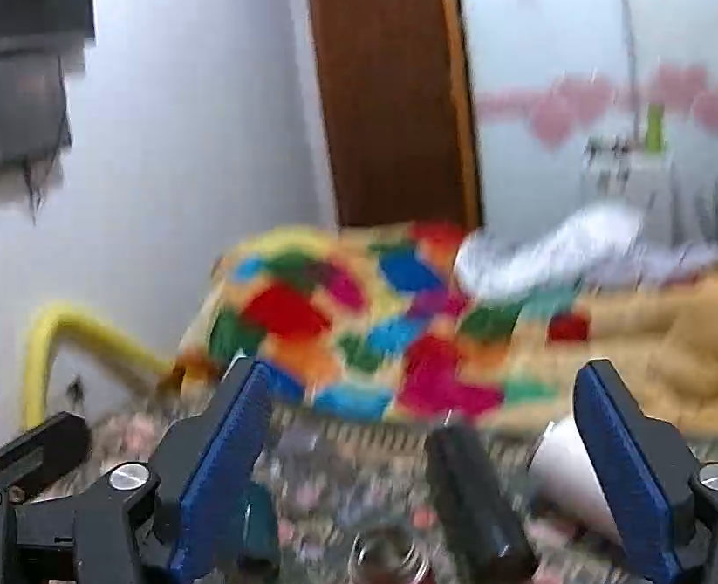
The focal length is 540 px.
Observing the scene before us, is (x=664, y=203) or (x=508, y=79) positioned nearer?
(x=664, y=203)

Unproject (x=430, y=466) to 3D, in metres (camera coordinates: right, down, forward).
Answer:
(0.070, 0.182, 0.536)

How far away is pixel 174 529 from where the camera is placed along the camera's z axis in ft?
0.242

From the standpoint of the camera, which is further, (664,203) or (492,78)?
(492,78)

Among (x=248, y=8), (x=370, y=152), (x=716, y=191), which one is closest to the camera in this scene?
(x=716, y=191)

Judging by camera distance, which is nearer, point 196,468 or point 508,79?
point 196,468

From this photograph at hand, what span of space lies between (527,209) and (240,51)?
4.995 ft

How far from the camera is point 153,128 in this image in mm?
1824

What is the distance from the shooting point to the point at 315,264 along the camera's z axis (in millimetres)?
1167

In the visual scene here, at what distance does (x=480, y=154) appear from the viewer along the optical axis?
2.234m

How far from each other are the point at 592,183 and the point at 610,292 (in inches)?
42.06

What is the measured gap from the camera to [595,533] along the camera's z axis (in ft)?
1.424

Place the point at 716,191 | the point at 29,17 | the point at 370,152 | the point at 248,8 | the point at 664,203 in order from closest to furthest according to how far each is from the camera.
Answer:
the point at 29,17
the point at 664,203
the point at 716,191
the point at 248,8
the point at 370,152

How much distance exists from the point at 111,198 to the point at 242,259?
72.7cm

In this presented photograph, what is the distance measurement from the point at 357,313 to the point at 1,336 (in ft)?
3.194

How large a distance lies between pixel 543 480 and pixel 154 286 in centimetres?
168.0

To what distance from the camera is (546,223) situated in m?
2.233

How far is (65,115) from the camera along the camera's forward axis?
1.340m

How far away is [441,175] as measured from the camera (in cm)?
290.6

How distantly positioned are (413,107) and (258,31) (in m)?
0.933

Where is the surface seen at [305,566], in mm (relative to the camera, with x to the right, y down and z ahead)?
(-57, 267, 477)

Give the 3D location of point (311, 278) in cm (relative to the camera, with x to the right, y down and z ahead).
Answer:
(-9.7, -2.6, 111.5)

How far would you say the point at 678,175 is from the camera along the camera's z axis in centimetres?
194.1
